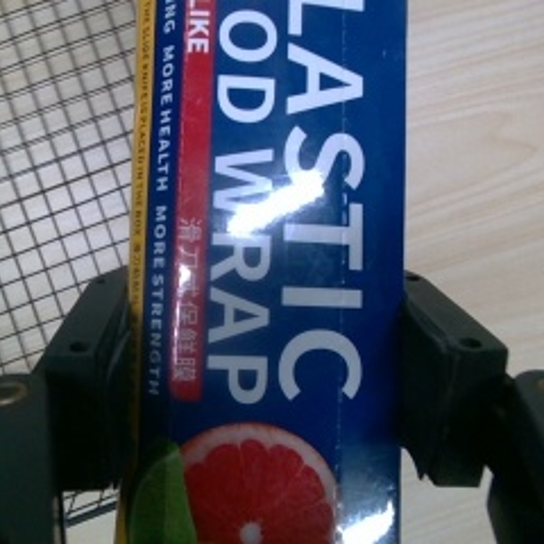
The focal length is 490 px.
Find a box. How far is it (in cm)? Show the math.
Position in the image: (268, 250)
Endpoints: (133, 268), (402, 273)
Apparent span = sqrt((402 - 133)**2 + (273 - 268)**2) = 269 px
True span ~ 4.6 cm
Distance = focal length * true span / apparent span = 490 * 4.6 / 269 = 8.4 cm
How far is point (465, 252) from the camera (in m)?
0.264
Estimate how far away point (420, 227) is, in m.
0.263
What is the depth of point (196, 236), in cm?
8.0
